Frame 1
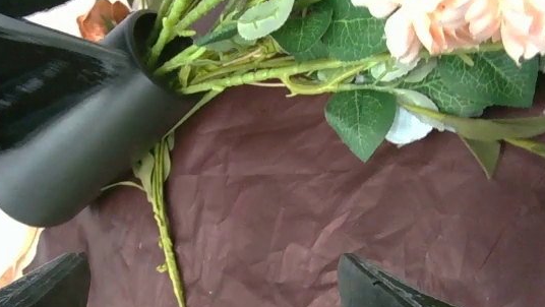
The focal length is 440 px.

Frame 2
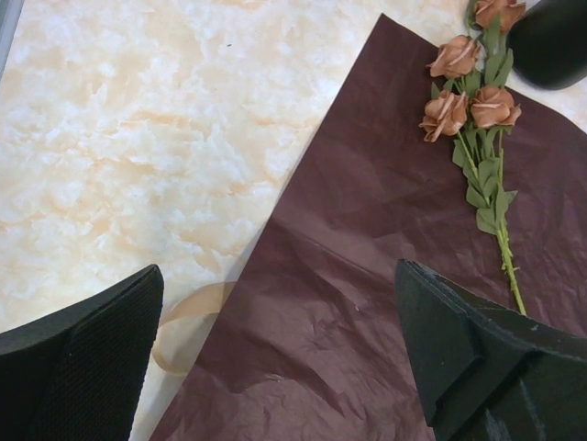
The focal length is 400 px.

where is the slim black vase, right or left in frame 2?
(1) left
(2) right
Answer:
2
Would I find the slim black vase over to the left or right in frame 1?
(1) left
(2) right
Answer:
1
